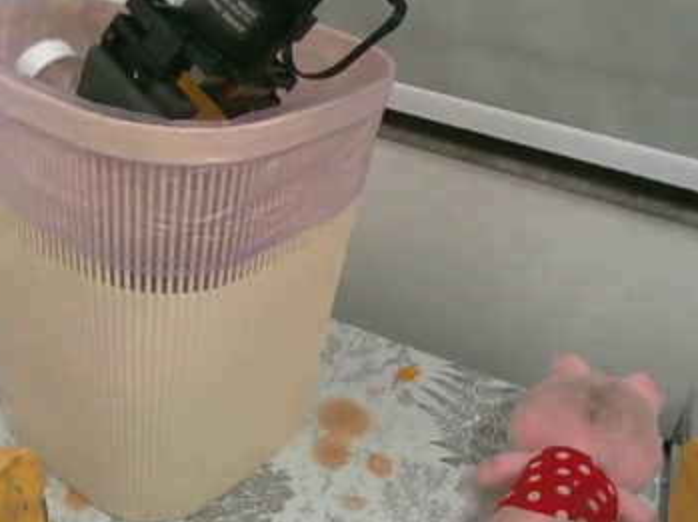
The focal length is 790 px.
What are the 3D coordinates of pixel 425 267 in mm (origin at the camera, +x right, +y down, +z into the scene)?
(83, 5, 873)

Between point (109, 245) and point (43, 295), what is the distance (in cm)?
7.3

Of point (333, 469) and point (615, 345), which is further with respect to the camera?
point (615, 345)

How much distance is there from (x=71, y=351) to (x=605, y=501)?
1.185ft

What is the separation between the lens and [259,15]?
1.272 ft

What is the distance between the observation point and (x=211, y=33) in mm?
396

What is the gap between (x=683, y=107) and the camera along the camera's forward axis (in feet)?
2.24

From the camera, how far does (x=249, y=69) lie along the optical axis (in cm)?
41.2

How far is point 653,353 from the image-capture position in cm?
80.8

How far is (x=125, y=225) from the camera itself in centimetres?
40.8

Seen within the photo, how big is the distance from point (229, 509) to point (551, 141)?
16.84 inches

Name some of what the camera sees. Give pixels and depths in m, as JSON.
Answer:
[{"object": "red spotted dress", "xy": [571, 483], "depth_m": 0.540}]

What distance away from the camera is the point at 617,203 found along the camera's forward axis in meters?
0.76

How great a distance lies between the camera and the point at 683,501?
9.4 centimetres

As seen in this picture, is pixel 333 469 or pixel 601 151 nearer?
pixel 333 469

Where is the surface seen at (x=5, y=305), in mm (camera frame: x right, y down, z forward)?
(-218, 27, 499)

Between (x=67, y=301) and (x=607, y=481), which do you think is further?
(x=607, y=481)

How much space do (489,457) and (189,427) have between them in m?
0.26
